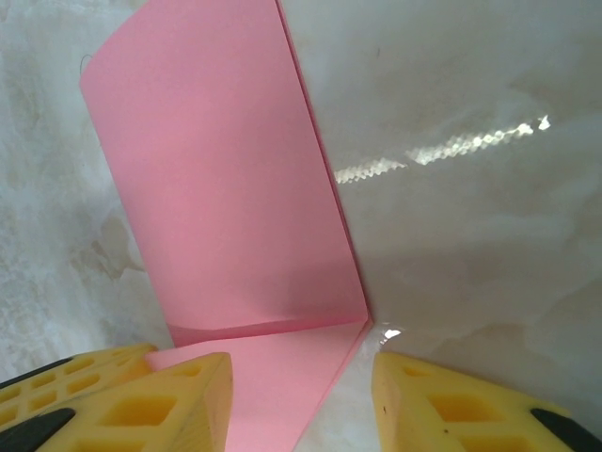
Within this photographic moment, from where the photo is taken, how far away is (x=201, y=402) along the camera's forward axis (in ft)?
0.226

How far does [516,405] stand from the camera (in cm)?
6.4

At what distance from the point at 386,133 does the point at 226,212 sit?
0.183ft

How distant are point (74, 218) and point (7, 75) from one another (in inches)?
3.06

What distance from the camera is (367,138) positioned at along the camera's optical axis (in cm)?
7.9

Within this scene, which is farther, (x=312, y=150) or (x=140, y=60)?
(x=140, y=60)

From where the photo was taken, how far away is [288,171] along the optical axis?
0.093 meters

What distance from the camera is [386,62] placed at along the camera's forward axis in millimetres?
72

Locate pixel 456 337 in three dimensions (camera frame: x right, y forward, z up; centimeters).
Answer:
(3.3, 7.9, -2.3)

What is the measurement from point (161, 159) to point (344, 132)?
0.071 m

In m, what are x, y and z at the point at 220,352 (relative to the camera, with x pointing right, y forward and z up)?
(-0.019, 0.088, -0.029)

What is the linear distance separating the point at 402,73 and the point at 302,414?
0.102 metres

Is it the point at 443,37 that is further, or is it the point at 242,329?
the point at 242,329

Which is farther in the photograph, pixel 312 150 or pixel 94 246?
pixel 94 246

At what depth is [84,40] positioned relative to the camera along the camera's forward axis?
0.132 metres

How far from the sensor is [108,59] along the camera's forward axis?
126 mm

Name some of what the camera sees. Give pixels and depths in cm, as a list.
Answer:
- sheet (227, 180): 10.8 cm

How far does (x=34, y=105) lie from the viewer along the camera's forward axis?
171 millimetres
